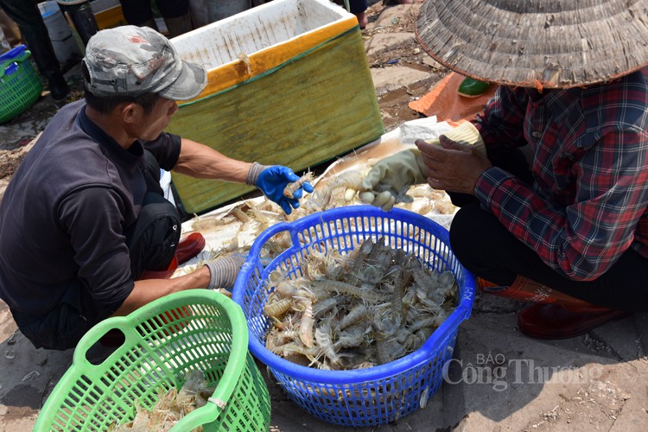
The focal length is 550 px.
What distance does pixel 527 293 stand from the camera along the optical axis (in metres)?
2.32

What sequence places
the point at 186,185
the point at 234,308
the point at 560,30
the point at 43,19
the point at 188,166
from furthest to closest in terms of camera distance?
the point at 43,19 → the point at 186,185 → the point at 188,166 → the point at 234,308 → the point at 560,30

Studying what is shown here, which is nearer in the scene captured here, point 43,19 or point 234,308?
point 234,308

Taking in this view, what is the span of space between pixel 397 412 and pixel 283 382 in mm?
480

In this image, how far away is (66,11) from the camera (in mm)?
4992

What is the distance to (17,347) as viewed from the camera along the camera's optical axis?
3000 mm

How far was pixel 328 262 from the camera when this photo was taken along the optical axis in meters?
2.74

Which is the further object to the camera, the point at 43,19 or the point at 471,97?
the point at 43,19

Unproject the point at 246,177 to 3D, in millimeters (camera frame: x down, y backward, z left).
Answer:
(-210, -3012, 423)

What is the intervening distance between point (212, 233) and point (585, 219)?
7.69 feet

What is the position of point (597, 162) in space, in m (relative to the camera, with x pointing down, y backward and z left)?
(-0.17, -1.69, -0.84)

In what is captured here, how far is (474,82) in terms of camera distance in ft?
12.9

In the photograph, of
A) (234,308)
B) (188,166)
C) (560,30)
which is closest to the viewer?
(560,30)

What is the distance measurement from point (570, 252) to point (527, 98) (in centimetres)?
75

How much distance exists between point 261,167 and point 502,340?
151 cm

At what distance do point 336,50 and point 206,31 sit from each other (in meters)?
0.98

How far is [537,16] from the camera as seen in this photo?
1.53 metres

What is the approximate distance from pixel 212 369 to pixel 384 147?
2104 millimetres

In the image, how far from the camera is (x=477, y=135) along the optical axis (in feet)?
8.02

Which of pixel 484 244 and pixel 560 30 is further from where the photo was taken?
pixel 484 244

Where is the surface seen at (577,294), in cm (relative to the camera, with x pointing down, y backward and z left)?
(31, -216, -100)

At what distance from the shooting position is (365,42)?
554 cm

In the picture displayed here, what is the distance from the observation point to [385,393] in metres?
2.03
